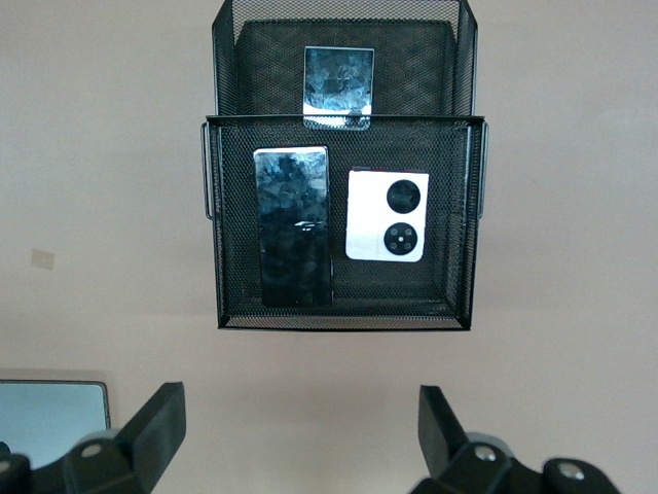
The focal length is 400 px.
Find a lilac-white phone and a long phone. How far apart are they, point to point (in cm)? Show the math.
Lilac-white phone: at (387, 214), depth: about 37.7 cm
Long phone: at (294, 225), depth: about 38.8 cm
Difference across the image: about 8.9 cm
Depth difference = 38.8 - 37.7 = 1.1 cm
Total distance = sqrt(difference across the image^2 + depth difference^2) = sqrt(8.9^2 + 1.1^2) = 9.0 cm
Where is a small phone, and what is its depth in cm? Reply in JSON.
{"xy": [339, 89], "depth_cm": 41.8}
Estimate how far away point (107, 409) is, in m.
0.57
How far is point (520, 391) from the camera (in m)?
0.56
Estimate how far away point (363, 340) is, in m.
0.55
